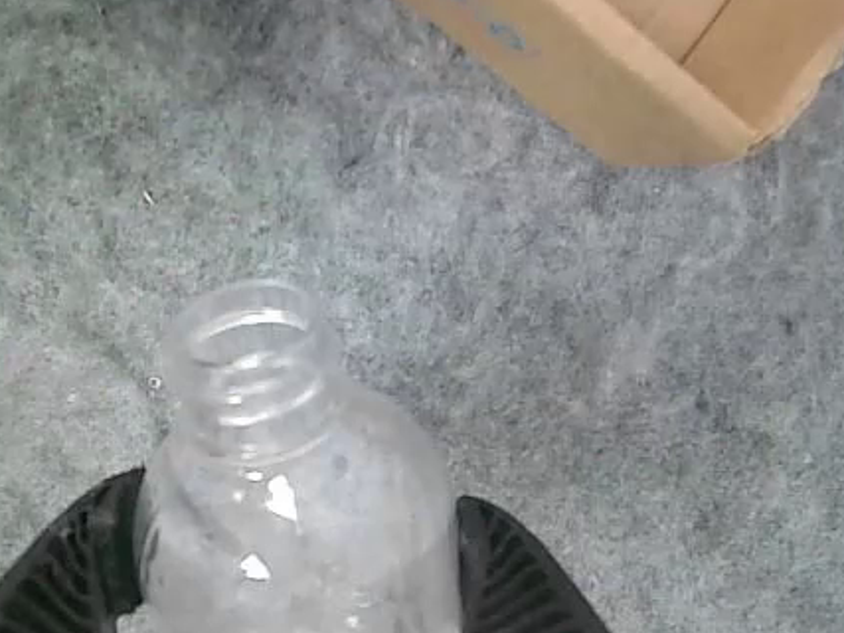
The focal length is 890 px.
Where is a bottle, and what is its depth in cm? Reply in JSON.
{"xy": [295, 529], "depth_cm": 12.0}
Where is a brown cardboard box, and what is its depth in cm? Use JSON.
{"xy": [673, 24], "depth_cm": 17.9}
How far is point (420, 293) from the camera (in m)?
0.19
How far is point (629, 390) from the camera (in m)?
0.20
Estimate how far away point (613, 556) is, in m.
0.20
